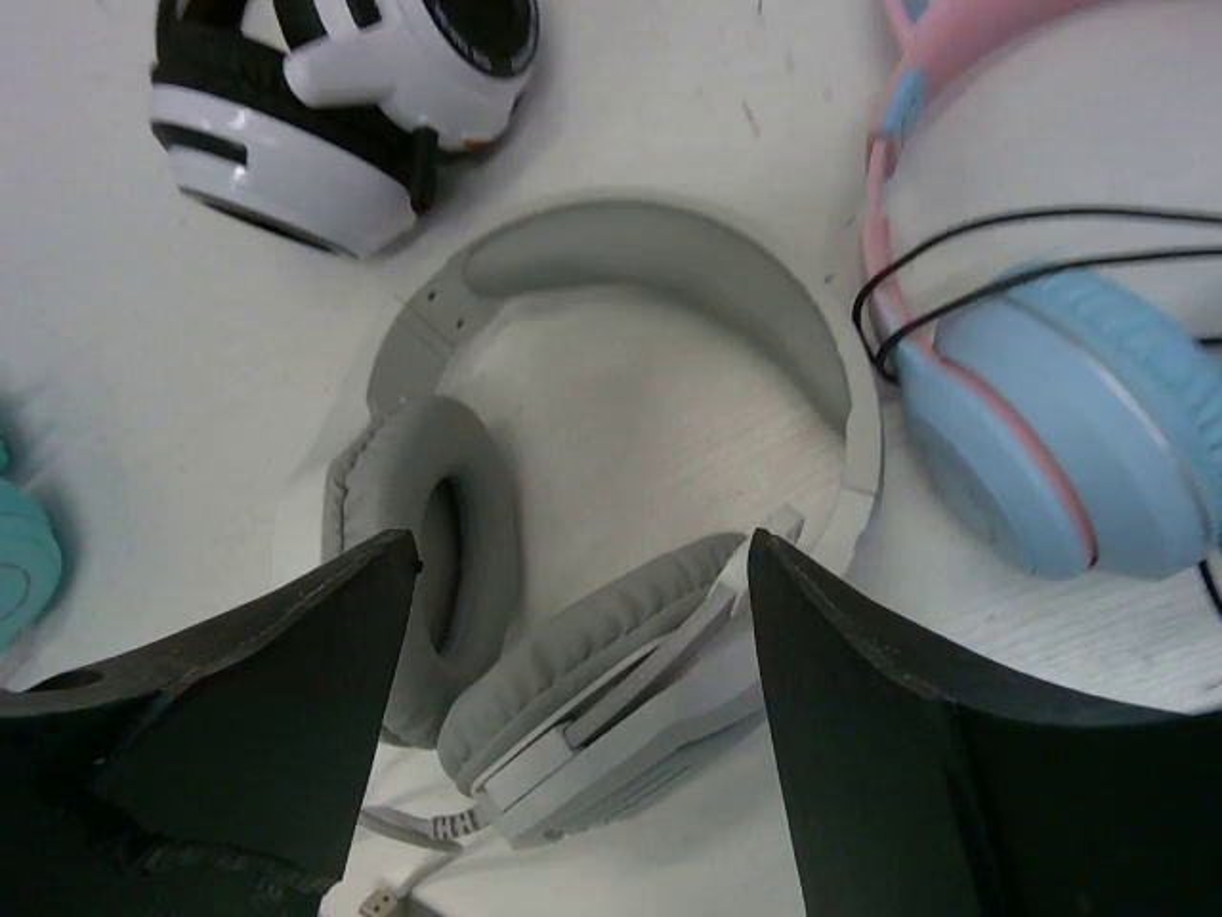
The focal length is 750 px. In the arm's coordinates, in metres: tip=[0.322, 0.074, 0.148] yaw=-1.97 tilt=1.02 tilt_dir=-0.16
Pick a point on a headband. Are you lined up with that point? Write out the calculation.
Headband: pixel (631, 251)
Spot straight below the gripper: (664, 548)
Offset right in the image ≈ -0.024 m
Offset up in the image ≈ 0.100 m
Image right, in the arm's axes = (cos(yaw), sin(yaw)) = (cos(-1.97), sin(-1.97)) = (-0.389, -0.921)
Image up, in the arm's axes = (-sin(yaw), cos(yaw)) = (0.921, -0.389)
Move = offset right × image right + offset up × image up = -0.024 × (-0.389, -0.921) + 0.100 × (0.921, -0.389) = (0.101, -0.017) m
New position = tip + move = (0.322, 0.074) + (0.101, -0.017) = (0.423, 0.057) m
Distance to move = √(0.101² + (-0.017)²) = 0.102 m
Lined up (within 0.02 m)? 0.102 ≥ 0.02, so no
